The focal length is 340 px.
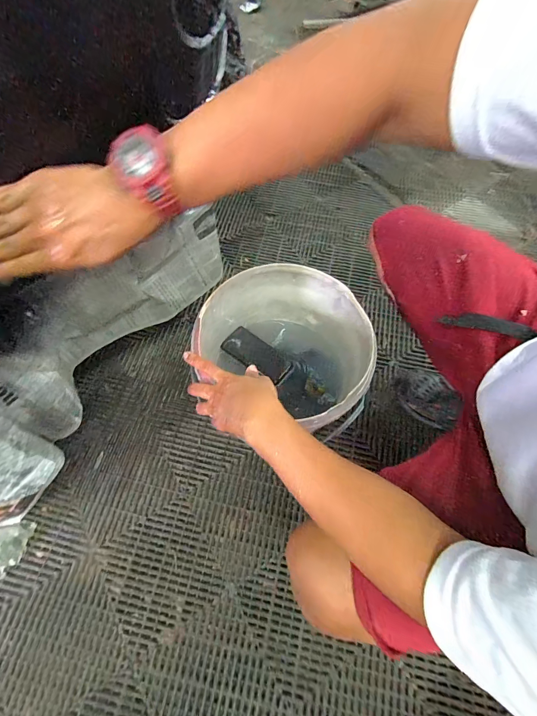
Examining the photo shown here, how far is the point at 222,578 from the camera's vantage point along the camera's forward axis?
0.652m

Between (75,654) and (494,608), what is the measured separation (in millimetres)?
704

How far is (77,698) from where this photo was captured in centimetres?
56.6

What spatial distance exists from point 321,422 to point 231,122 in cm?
38.3

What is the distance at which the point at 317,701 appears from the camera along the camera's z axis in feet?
1.908

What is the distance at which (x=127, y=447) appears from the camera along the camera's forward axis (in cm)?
76.0

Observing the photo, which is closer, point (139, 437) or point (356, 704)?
point (356, 704)

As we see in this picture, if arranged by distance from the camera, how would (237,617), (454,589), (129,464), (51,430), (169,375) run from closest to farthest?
(454,589)
(51,430)
(237,617)
(129,464)
(169,375)

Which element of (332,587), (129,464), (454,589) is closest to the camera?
(454,589)

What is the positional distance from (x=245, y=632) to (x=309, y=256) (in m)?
0.933

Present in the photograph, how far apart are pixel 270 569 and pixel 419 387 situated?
510 mm

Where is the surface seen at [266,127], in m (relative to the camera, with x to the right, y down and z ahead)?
(-0.002, -0.184, 0.266)

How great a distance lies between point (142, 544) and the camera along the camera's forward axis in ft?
2.187

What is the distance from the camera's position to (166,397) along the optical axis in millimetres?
809

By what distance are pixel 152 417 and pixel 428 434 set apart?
64.2 centimetres

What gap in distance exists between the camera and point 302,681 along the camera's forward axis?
1.941 feet

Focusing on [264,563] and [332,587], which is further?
[264,563]

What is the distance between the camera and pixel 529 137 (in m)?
0.205

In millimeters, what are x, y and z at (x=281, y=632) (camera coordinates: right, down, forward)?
(24, 500, 620)

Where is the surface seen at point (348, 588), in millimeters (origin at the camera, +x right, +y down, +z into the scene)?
(84, 241, 358)

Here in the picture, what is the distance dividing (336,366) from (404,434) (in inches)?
10.08

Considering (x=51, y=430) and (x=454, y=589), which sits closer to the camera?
(x=454, y=589)

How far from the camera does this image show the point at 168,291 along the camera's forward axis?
693mm
